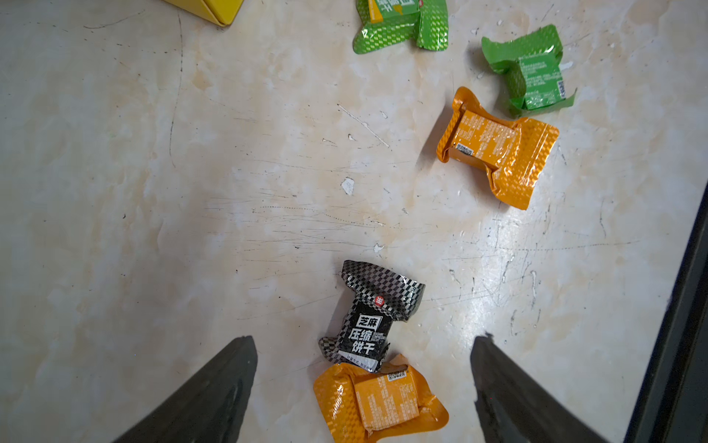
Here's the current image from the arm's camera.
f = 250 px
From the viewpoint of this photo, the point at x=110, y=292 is 212mm away.
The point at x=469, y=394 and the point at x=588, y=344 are 96mm apart.
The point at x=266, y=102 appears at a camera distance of 223mm.
